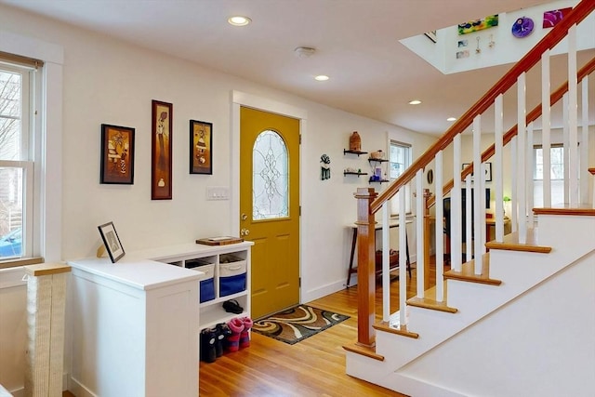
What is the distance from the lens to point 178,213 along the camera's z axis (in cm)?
301

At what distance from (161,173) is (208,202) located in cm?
51

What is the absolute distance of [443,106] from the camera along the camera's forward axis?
181 inches

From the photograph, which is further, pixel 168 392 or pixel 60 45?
pixel 60 45

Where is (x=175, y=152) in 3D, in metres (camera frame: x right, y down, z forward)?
(-0.96, -0.36, 2.98)

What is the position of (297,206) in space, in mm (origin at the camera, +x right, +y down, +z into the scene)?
(-5, 91, 4133)

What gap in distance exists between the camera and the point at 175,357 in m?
2.03

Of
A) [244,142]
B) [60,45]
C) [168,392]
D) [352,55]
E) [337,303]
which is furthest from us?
[337,303]

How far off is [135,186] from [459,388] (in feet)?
8.09

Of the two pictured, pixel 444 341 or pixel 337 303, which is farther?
pixel 337 303

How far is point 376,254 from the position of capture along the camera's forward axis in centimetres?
513

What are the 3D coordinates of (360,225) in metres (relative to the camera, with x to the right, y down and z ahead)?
(0.42, 0.18, 2.57)

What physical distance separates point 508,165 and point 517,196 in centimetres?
503

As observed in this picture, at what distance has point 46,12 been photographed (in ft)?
7.29

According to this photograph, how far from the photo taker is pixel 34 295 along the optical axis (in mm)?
2066

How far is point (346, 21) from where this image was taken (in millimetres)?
2328

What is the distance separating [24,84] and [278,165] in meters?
2.21

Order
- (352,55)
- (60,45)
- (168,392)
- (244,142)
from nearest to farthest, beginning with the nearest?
1. (168,392)
2. (60,45)
3. (352,55)
4. (244,142)

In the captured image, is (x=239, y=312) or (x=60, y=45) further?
(x=239, y=312)

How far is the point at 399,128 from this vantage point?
6129 millimetres

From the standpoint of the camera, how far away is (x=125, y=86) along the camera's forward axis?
268 centimetres

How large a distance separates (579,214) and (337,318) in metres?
2.44

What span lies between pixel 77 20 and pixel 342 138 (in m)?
3.18
